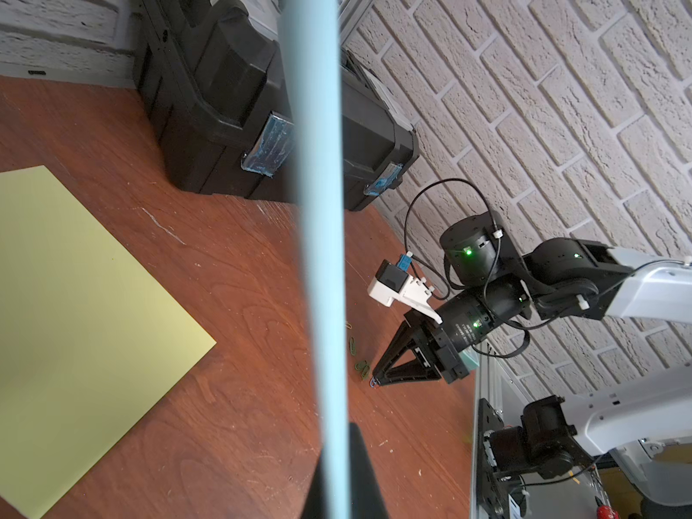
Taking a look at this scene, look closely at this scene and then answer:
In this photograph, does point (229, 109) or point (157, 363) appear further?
point (229, 109)

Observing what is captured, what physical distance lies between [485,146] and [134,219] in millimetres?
620

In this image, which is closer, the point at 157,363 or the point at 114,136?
the point at 157,363

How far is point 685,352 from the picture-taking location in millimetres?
586

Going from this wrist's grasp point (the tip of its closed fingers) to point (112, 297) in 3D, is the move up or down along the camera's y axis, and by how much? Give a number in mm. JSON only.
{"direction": "up", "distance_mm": 23}

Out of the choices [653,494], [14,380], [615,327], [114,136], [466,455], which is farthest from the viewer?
[653,494]

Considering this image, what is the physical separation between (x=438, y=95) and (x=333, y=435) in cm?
67.8

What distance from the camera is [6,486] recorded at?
161mm

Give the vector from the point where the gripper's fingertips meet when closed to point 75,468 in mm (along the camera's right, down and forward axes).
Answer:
(-172, 72, 88)

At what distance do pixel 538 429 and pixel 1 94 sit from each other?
73.9 cm

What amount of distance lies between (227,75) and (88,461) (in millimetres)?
291

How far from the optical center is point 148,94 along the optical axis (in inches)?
14.01

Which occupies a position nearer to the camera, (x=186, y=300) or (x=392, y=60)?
(x=186, y=300)

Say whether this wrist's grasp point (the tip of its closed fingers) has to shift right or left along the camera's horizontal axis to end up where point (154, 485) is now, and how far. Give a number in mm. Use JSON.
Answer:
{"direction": "left", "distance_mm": 136}

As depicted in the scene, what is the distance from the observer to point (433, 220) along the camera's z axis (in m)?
0.70

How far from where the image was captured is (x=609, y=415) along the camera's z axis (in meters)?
0.39

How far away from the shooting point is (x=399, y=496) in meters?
0.33

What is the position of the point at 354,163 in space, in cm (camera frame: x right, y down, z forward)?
(1.2, -13.6, 44.8)

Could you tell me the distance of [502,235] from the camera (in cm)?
34.5

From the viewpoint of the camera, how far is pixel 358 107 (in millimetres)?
388

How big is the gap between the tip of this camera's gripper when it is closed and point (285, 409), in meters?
0.23

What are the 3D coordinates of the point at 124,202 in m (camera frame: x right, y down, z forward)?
(-0.221, -0.053, 0.291)

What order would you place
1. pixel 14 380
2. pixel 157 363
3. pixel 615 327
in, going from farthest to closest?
pixel 615 327, pixel 157 363, pixel 14 380

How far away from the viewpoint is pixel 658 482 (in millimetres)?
1141

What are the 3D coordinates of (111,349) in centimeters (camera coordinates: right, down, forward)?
(-18.3, 6.6, 22.5)

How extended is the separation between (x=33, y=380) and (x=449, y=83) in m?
0.71

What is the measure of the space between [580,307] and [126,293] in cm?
44.9
